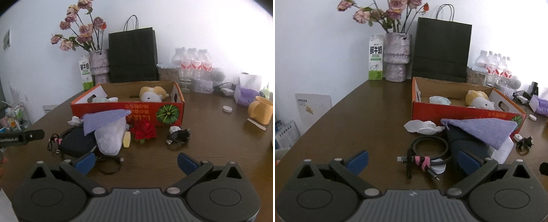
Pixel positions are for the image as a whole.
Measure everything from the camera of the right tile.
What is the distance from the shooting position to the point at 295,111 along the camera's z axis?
0.99 meters

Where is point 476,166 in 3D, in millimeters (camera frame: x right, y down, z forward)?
(50, 42, 94)

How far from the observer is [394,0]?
1.383 ft

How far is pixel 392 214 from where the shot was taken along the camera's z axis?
43mm

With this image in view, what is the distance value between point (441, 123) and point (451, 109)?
0.04 meters

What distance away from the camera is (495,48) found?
25.18 inches

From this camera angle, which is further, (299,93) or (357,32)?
(299,93)

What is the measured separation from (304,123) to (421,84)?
1.16 m

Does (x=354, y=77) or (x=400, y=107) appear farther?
(x=354, y=77)

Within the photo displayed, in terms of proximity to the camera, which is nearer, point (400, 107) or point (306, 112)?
point (400, 107)

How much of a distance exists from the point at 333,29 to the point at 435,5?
0.62 meters

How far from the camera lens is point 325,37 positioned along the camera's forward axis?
69.8cm

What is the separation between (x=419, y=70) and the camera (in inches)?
25.38

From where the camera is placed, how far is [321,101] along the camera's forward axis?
907 millimetres

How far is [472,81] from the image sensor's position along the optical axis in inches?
25.12

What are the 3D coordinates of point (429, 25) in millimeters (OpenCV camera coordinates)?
(80, -393, 556)

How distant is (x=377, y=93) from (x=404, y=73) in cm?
21.0
